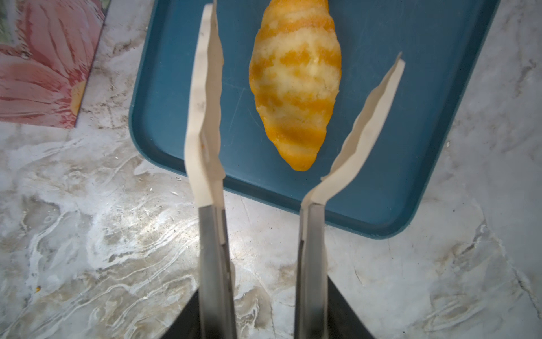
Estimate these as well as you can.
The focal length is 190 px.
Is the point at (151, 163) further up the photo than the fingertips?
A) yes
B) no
A)
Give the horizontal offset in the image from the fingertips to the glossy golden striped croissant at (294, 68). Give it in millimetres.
right: 20 millimetres
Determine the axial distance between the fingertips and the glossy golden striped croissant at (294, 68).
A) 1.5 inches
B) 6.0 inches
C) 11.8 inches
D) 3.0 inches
D)
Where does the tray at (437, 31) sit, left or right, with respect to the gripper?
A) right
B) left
A)
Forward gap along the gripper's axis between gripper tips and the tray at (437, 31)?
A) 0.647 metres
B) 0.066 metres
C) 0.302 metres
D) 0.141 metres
D)
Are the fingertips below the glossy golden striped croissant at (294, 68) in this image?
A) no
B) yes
B)
